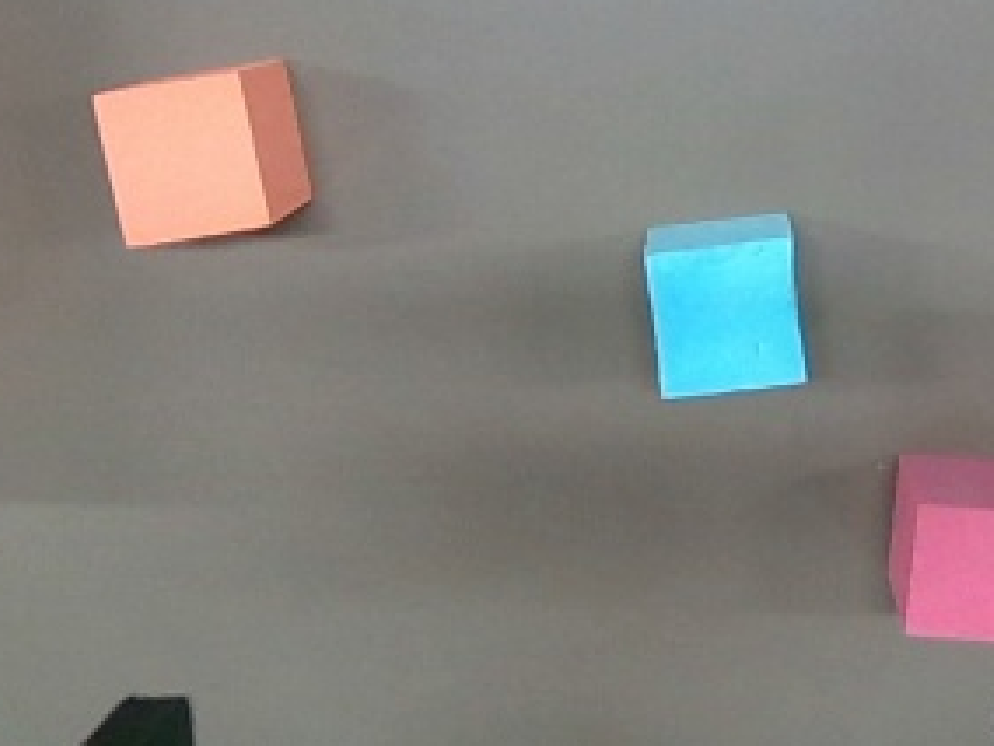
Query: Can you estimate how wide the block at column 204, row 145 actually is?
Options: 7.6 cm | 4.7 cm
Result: 7.6 cm
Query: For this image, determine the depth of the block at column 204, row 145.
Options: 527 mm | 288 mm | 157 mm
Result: 527 mm
